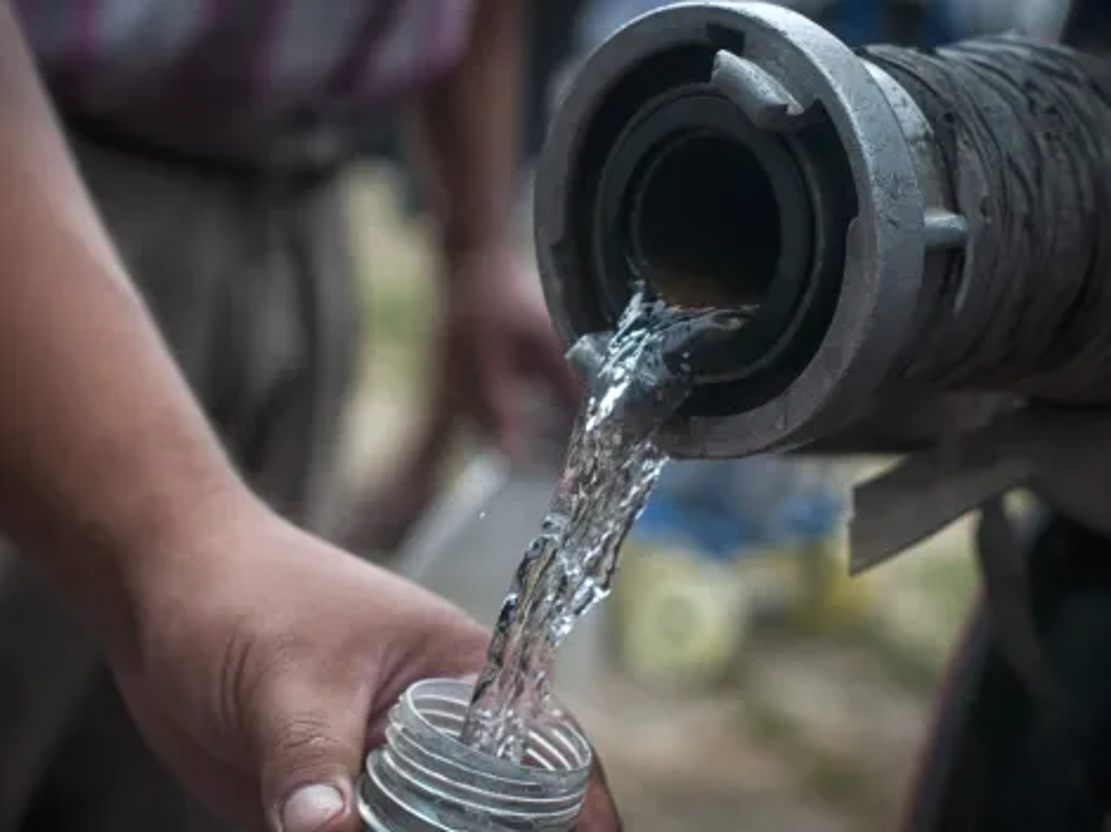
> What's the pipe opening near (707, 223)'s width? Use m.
0.048 meters
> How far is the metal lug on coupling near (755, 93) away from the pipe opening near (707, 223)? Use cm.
8.3 centimeters
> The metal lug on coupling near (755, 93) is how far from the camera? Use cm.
72.5 centimeters
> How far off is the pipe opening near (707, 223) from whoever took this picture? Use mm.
802 millimeters
